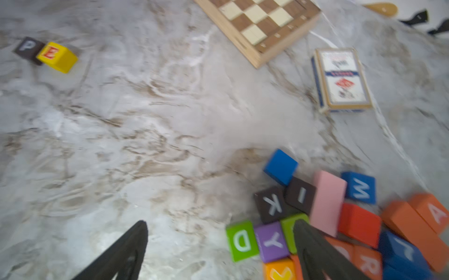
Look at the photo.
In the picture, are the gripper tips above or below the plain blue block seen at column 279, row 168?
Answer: In the picture, the gripper tips are below the plain blue block seen at column 279, row 168.
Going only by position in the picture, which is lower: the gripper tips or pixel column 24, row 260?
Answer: In the picture, pixel column 24, row 260 appears lower than the gripper tips.
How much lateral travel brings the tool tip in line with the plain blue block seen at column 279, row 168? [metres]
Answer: For the plain blue block seen at column 279, row 168: 0.068 metres to the right.
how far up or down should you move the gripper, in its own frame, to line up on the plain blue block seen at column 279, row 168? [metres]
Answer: The up/down move of the end effector in its own frame that lines it up with the plain blue block seen at column 279, row 168 is 0.024 metres down.
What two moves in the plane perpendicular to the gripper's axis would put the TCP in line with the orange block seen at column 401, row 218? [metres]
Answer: In the end effector's frame, pointing the fingers straight at the orange block seen at column 401, row 218 calls for a shift of 0.197 metres to the right and 0.062 metres down.
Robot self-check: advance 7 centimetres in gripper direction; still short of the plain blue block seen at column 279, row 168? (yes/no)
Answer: yes
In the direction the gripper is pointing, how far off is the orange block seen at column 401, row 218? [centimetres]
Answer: 5.7 centimetres.
